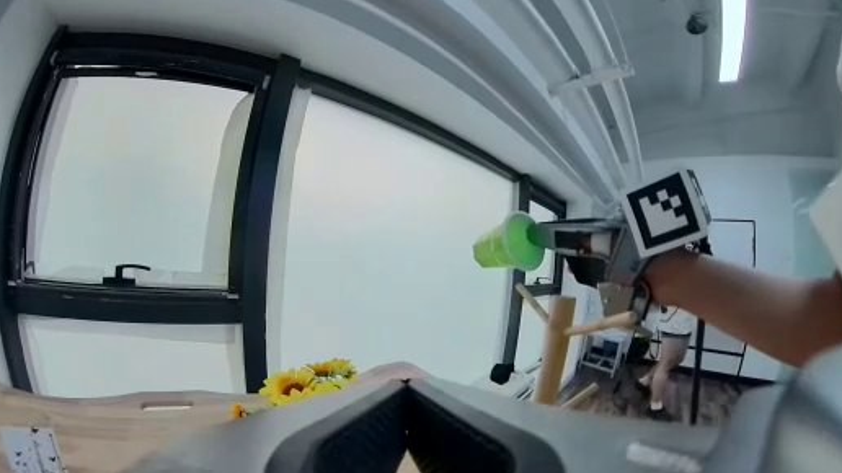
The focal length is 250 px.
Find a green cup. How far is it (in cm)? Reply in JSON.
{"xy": [509, 243], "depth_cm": 27.1}
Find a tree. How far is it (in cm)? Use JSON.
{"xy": [555, 344], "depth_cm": 18.6}
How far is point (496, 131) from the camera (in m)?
1.136
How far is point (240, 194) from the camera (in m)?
0.696
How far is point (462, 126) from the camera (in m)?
1.143
